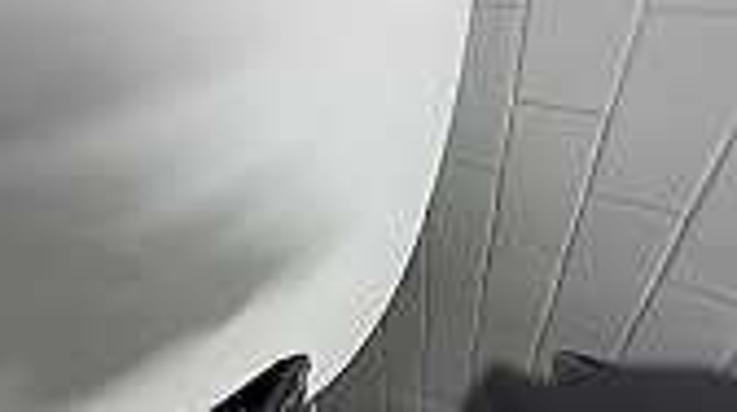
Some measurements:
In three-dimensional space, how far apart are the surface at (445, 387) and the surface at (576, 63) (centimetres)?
~53.0 cm

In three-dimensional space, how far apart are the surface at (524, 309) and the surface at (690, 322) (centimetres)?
~15.6 cm

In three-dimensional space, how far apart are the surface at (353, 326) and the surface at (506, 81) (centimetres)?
~25.1 cm

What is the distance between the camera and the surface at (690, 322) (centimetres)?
~37.1 cm

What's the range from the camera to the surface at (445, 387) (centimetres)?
~65.0 cm

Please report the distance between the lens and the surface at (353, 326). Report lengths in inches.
~10.7 in

